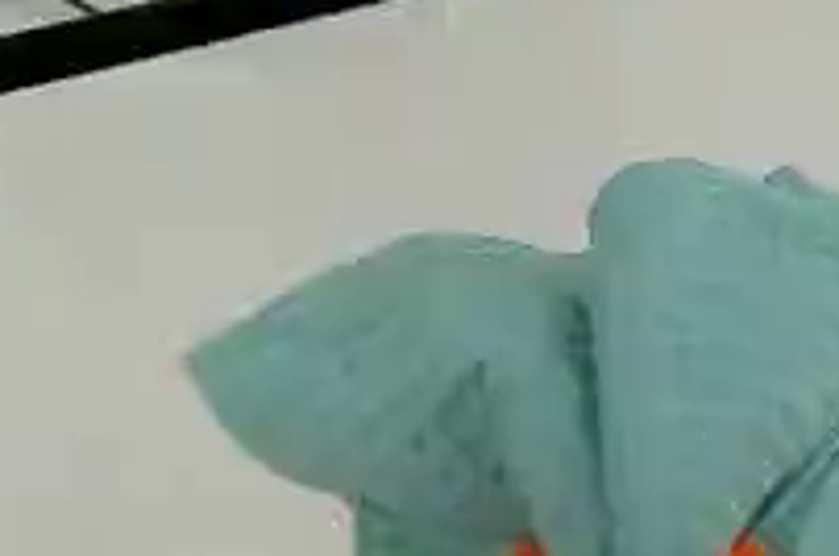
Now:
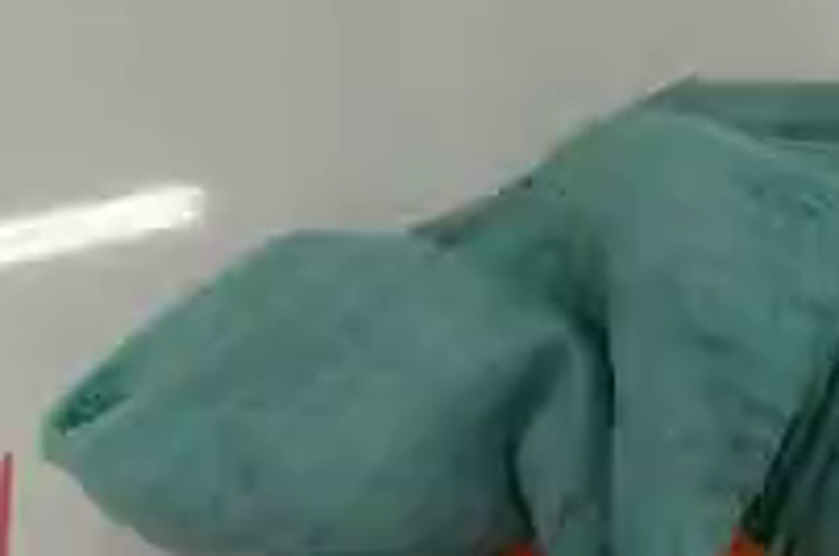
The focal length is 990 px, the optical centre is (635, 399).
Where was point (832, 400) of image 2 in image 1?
moved
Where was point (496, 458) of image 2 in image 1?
moved
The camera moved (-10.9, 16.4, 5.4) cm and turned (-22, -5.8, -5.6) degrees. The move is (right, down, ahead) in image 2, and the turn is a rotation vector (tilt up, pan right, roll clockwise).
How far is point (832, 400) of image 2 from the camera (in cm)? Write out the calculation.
Same point in image 1: it moved, so can't triangulate
Depth ≈ 16.2 cm
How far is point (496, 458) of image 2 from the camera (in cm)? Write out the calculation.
Same point in image 1: it moved, so can't triangulate
Depth ≈ 15.5 cm
